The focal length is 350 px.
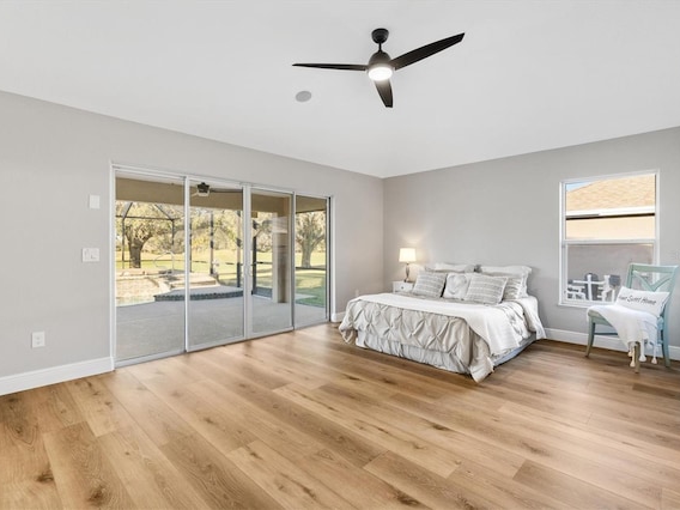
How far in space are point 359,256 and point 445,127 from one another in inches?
102

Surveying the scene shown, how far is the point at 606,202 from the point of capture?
15.3 ft

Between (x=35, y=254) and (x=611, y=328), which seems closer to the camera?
(x=35, y=254)

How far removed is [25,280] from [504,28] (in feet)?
15.9

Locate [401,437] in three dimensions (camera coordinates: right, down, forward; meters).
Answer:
(0.41, 1.23, 2.39)

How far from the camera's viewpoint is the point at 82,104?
337cm

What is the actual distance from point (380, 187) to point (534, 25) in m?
3.87

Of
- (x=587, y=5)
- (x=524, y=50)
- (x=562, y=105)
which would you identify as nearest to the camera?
(x=587, y=5)

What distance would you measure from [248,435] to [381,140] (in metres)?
4.41

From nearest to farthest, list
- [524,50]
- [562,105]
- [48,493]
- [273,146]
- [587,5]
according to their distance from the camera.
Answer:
[48,493] → [587,5] → [524,50] → [562,105] → [273,146]

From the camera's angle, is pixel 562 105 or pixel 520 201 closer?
pixel 562 105

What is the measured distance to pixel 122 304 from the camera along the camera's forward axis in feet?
12.6

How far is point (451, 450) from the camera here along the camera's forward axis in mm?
2243

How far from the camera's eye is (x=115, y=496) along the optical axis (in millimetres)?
1801

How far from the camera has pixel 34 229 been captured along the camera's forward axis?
317 cm

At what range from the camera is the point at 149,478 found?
1.94 m

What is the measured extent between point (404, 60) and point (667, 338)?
3956 millimetres

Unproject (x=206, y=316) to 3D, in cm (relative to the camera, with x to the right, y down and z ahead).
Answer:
(-173, 80, 450)

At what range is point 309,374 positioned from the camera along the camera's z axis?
355cm

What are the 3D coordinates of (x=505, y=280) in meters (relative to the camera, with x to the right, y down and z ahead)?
(2.13, 0.33, 4.59)

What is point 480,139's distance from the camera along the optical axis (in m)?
5.02

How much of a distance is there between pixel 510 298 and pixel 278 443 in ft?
11.5

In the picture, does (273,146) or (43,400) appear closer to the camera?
(43,400)
